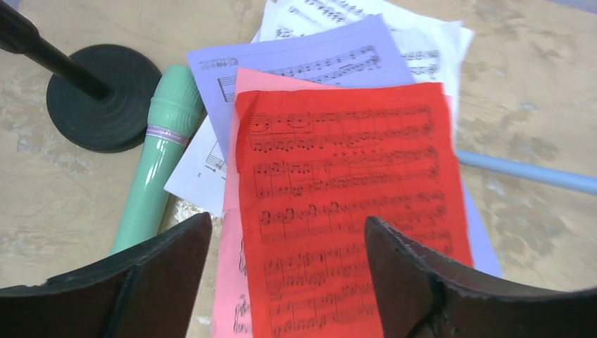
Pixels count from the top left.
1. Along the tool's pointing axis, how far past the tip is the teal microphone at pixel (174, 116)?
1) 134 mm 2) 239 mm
1)
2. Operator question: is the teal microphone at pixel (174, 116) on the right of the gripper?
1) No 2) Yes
1)
